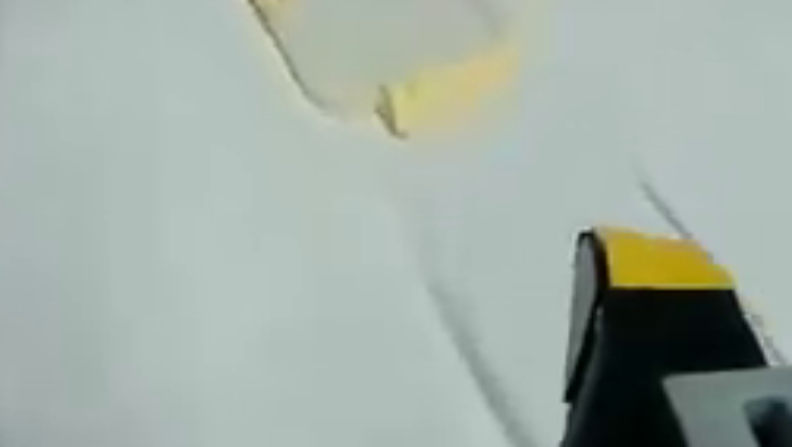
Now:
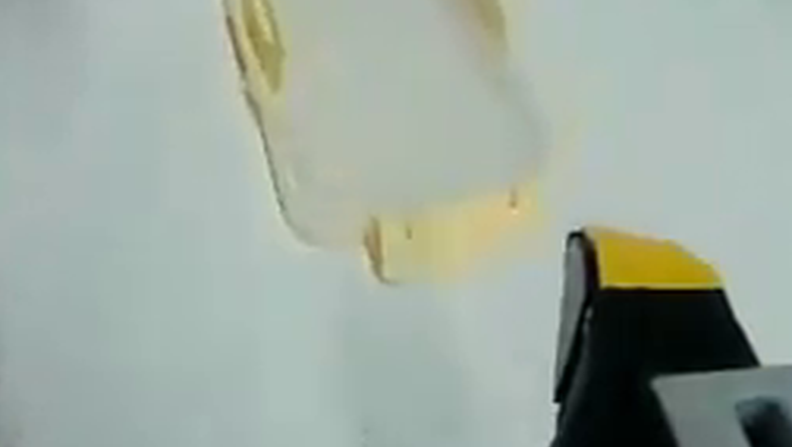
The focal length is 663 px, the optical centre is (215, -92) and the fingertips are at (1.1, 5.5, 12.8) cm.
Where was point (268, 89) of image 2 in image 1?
out of view
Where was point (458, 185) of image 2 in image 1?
[442, 58]
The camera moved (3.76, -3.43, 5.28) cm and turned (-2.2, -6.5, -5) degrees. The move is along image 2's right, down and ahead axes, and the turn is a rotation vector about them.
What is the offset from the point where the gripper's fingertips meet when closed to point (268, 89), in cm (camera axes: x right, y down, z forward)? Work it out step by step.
In image 1: out of view, so can't triangulate
Depth ≈ 24.1 cm
Right of the camera ≈ 2.0 cm
Down from the camera ≈ 6.8 cm
Offset = (right, down, depth) − fingertips = (2.0, 6.8, 24.1) − (1.1, 5.5, 12.8) = (0.9, 1.3, 11.3) cm
Between the fingers? no
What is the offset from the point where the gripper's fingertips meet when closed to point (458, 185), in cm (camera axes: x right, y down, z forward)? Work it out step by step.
In image 1: (442, 58)
Lens distortion: too large to triangulate
Depth ≈ 21.5 cm
Right of the camera ≈ 8.9 cm
Down from the camera ≈ 10.1 cm
Offset = (right, down, depth) − fingertips = (8.9, 10.1, 21.5) − (1.1, 5.5, 12.8) = (7.8, 4.6, 8.7) cm
Between the fingers? no
